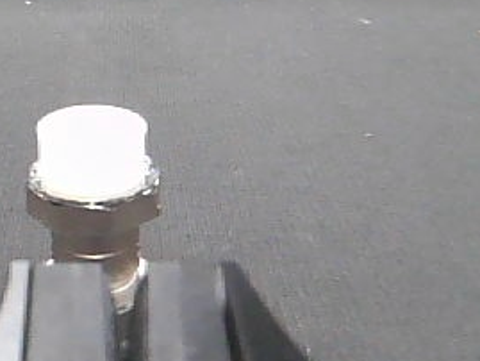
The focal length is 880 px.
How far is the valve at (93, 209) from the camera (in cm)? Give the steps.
True size ≈ 4.2 cm
Endpoints: (27, 209), (159, 209)
Size in the image = 159 - 27 = 132 px
Distance from the camera = focal length · true size / size in the image = 880 · 4.2 / 132 = 28.0 cm
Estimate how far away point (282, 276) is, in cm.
40.9
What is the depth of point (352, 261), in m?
0.416
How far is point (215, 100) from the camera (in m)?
0.622
